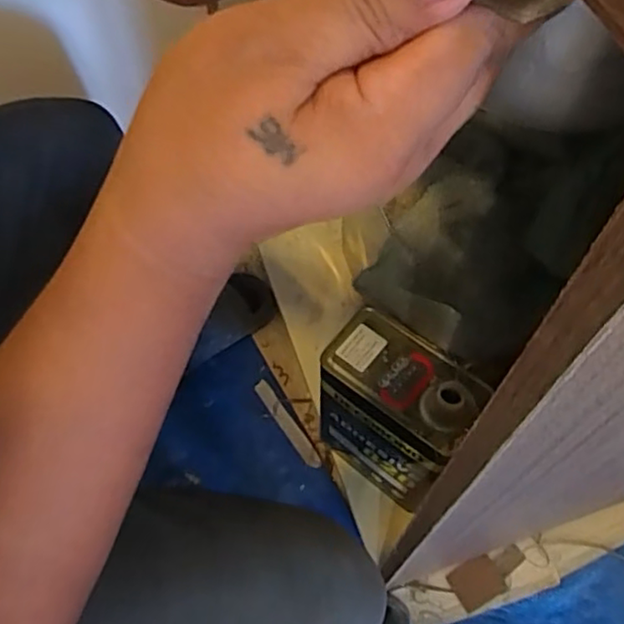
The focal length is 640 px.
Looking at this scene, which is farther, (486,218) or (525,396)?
(486,218)

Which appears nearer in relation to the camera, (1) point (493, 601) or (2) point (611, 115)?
(2) point (611, 115)

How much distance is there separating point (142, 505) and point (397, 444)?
0.325 metres

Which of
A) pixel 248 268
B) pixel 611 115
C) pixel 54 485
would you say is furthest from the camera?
pixel 248 268

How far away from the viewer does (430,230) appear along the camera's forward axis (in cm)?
64.5

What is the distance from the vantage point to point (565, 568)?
87.5 cm

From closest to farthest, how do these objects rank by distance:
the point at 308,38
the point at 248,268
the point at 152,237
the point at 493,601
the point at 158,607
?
1. the point at 308,38
2. the point at 152,237
3. the point at 158,607
4. the point at 493,601
5. the point at 248,268

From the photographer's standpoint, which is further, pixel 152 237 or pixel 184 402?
pixel 184 402

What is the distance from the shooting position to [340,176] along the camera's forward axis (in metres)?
0.172

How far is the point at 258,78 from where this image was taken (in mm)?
162

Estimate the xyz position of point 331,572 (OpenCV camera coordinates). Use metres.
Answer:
(0.012, 0.158, 0.386)

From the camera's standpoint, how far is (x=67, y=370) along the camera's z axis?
0.711 feet

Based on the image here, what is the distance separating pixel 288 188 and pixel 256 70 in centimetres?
3.1

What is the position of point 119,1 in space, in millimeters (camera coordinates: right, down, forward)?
(-228, -367, 751)

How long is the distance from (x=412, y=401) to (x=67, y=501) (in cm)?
43.1

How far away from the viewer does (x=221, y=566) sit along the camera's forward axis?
0.367 metres

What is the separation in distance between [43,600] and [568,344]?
0.218m

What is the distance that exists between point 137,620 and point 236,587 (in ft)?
0.180

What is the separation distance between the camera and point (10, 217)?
0.502 meters

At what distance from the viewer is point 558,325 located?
212mm

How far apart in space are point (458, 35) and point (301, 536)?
1.035 feet

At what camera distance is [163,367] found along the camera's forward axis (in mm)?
232

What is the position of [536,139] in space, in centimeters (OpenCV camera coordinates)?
(25.3, -19.4, 71.6)
